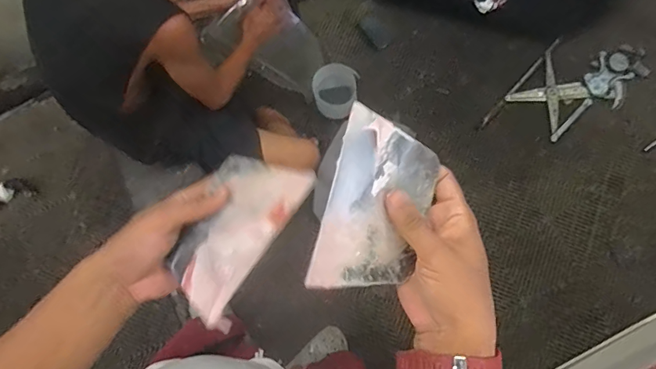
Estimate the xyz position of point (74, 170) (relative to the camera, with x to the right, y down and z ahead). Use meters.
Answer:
(-0.893, -0.048, 1.583)

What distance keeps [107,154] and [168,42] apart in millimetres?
820

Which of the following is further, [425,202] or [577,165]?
[577,165]

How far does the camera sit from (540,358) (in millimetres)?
1262

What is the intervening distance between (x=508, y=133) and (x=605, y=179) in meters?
0.34

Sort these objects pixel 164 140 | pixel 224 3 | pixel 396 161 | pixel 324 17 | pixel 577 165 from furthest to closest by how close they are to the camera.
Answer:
pixel 324 17 > pixel 577 165 > pixel 224 3 > pixel 164 140 > pixel 396 161

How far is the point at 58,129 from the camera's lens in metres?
1.58

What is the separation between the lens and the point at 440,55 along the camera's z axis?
1624mm

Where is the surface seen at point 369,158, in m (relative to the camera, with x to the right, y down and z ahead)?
(0.033, -0.021, 0.363)

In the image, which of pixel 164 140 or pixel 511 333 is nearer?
pixel 164 140

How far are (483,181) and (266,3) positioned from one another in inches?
35.48

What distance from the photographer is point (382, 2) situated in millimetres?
1654

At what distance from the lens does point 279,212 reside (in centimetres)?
39.4

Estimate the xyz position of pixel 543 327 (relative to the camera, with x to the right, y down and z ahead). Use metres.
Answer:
(0.636, 0.422, 1.328)

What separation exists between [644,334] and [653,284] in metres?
0.49

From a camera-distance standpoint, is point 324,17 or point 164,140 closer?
point 164,140

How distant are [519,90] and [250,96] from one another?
928 mm

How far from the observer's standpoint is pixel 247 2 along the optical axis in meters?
1.35

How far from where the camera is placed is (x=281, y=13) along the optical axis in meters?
1.32

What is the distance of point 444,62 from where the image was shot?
5.310ft

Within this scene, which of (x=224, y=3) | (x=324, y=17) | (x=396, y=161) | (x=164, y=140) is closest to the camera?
(x=396, y=161)

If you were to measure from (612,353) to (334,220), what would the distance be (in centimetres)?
94.4

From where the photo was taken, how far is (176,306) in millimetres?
1476
